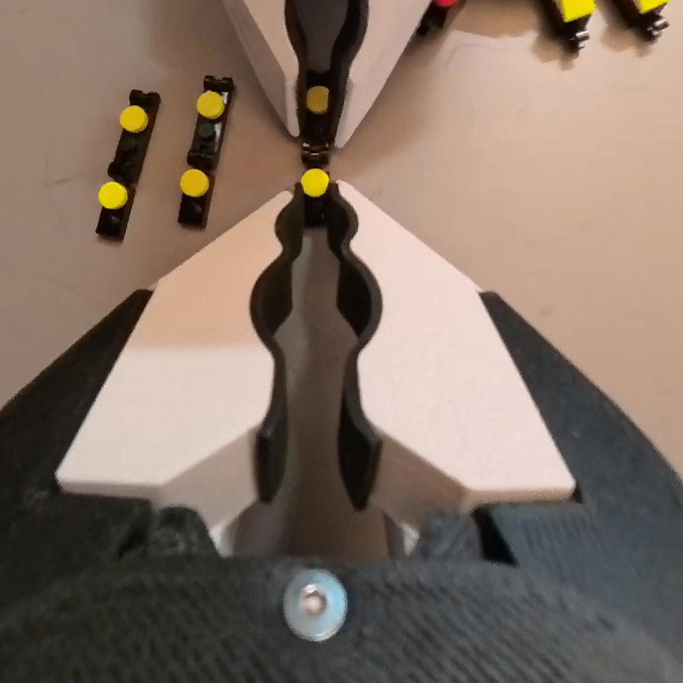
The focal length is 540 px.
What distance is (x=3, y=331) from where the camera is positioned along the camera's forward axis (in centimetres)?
16.1

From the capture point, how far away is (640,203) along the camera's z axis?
14.4 cm

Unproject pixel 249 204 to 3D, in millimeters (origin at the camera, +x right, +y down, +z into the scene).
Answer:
(-27, -41, 154)

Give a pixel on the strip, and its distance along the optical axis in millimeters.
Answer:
(315, 152), 147 millimeters

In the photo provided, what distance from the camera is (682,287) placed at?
0.144 meters

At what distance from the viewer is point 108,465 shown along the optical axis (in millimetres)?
69

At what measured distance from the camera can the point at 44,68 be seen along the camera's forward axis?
15.8 centimetres

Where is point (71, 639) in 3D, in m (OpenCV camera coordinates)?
(-0.024, 0.025, 0.053)

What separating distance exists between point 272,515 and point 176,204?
0.302 ft

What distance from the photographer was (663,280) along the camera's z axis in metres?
0.144

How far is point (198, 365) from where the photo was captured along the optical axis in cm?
8.1

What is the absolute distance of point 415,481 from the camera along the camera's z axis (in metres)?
0.073

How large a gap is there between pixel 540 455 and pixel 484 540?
0.013 meters
